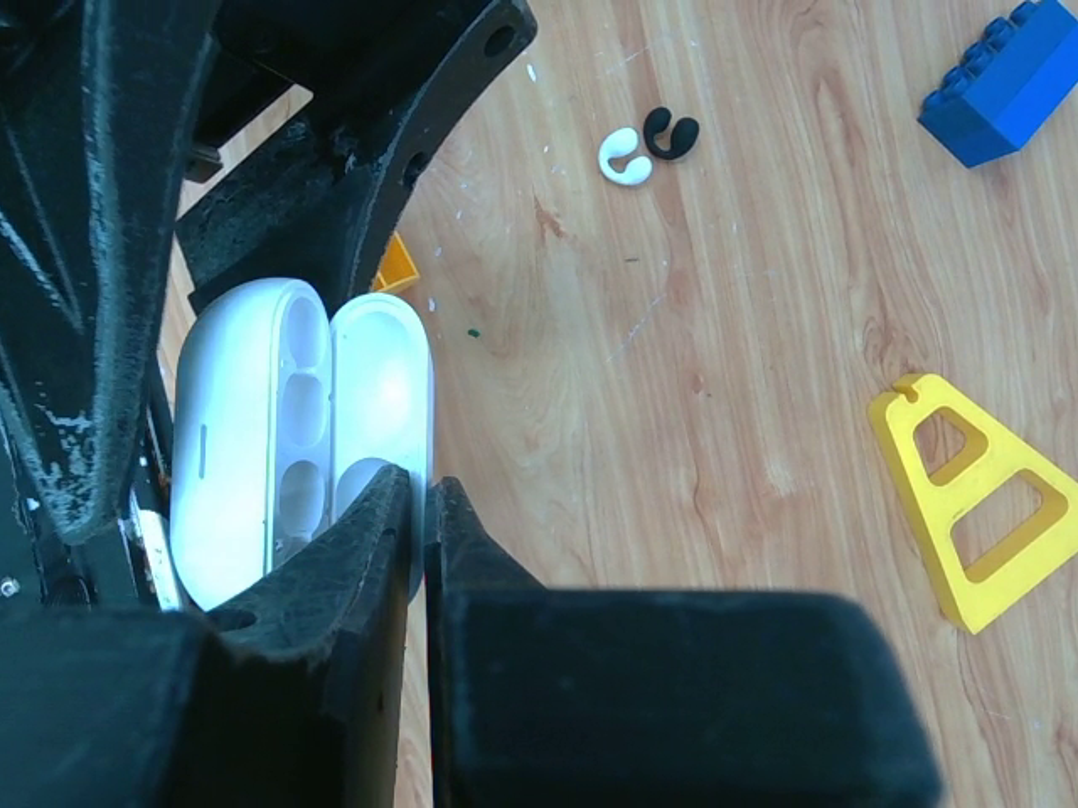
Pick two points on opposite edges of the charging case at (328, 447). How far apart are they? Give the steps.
Physical span ≈ 4.8 cm
Edges: (174, 441), (430, 451)
Span in the image = √((430 − 174)² + (451 − 441)²) = 256 px
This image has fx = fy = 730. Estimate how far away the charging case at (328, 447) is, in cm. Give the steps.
Distance from the camera = focal length × physical span / span in the image = 730 × 4.8 / 256 = 13.7 cm
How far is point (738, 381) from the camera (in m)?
0.369
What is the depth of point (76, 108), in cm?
11.2
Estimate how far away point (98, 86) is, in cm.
9.7
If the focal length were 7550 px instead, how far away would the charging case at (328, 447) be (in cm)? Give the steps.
Distance from the camera = focal length × physical span / span in the image = 7550 × 4.8 / 256 = 141.6 cm
